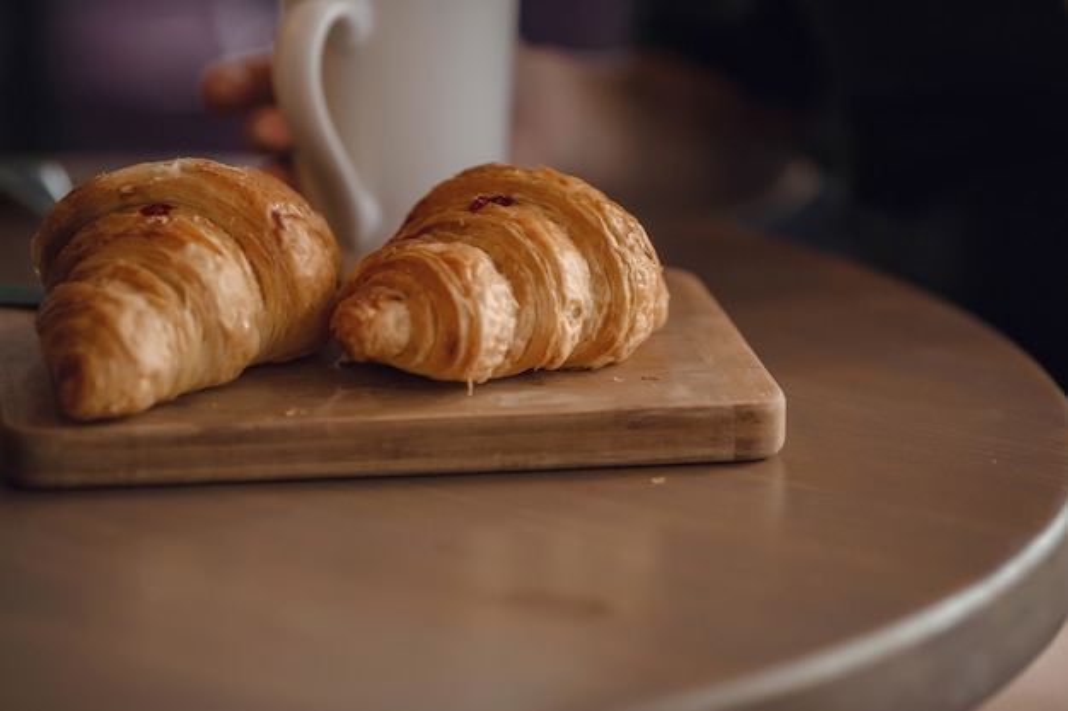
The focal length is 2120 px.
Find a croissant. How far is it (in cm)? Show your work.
Location: (505, 280)
Opposite edges: (338, 304), (659, 260)
Size in the image = √((659 - 338)² + (304 - 260)²) = 324 px
Actual size ≈ 11.5 cm
Distance = focal length · actual size / size in the image = 2120 · 11.5 / 324 = 75.2 cm
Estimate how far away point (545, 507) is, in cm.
70.7
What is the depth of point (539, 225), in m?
0.760
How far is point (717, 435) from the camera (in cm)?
73.6
